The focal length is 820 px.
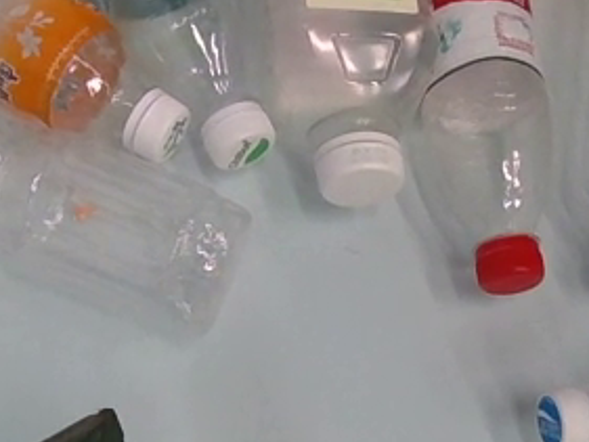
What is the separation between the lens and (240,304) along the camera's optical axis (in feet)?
1.265

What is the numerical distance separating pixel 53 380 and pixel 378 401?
145mm

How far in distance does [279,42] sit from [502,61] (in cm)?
10.6

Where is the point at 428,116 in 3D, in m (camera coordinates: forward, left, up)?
(0.409, -0.066, 0.051)

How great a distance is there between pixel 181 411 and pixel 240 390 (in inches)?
1.09

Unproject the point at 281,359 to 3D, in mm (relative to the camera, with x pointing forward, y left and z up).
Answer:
(377, 6, -64)

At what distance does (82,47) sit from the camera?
14.48 inches

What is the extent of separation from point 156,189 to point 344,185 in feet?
0.272

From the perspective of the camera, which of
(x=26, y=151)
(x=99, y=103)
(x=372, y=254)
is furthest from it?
(x=372, y=254)

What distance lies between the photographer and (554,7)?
19.37 inches

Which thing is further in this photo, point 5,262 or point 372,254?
point 372,254

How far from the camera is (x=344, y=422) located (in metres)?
0.367

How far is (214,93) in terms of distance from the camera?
39.0 centimetres

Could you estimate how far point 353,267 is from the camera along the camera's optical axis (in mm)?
403

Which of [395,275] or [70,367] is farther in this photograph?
[395,275]

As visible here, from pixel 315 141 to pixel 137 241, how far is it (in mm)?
96

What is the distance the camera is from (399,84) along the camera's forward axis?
1.246 feet

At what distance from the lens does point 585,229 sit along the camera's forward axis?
42.4cm

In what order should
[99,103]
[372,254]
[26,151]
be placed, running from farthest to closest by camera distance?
[372,254], [99,103], [26,151]

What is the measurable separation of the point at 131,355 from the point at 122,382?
0.013 meters

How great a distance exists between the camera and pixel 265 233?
15.89 inches

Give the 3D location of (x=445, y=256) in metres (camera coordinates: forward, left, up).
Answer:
(0.412, -0.077, -0.018)
